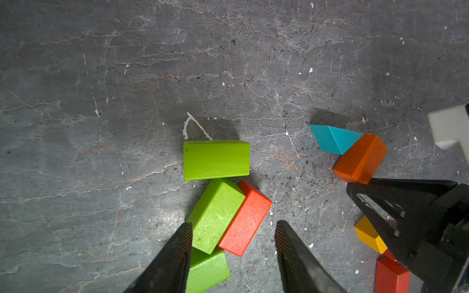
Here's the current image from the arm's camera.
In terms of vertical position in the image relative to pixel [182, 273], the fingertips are further up.
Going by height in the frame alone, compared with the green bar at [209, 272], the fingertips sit higher.
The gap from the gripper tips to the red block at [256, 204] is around 70 millimeters.
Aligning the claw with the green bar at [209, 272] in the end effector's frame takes 23 millimeters left and 84 millimeters down.
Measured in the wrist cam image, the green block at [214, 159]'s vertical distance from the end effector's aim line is 10 millimeters up.
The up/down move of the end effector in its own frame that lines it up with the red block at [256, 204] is 37 millimeters down.
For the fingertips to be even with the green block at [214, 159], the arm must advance 60 millimeters.
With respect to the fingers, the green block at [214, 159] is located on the left.
